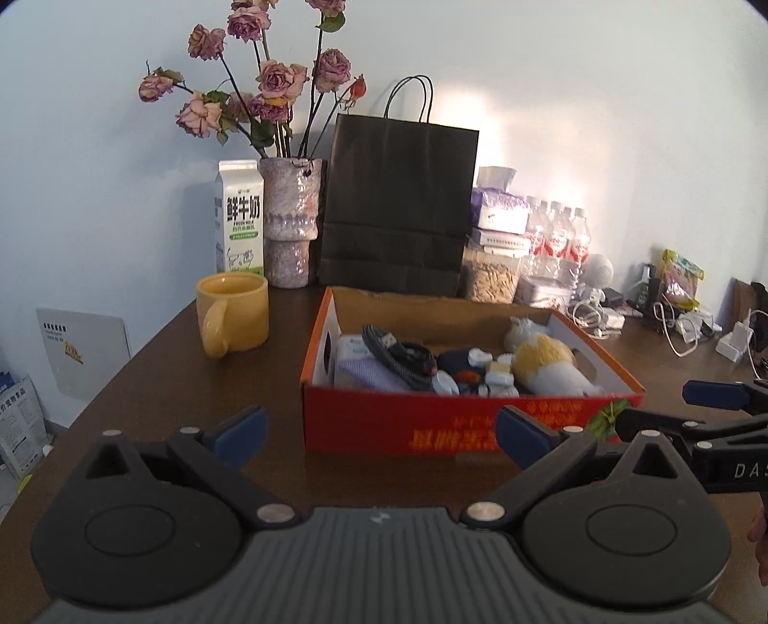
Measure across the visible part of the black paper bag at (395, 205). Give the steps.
True span ≈ 25.1 cm
Edges: (326, 198), (469, 214)
Apparent span = √((469 − 326)² + (214 − 198)²) = 144 px
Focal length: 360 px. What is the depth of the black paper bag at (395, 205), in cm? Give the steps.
Distance from the camera = focal length × true span / apparent span = 360 × 25.1 / 144 = 62.8 cm
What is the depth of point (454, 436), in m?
0.28
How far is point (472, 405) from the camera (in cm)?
26.6
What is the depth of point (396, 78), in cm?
59.7
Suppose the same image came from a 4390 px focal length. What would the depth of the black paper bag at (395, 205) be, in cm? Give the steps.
Distance from the camera = focal length × true span / apparent span = 4390 × 25.1 / 144 = 765.2 cm
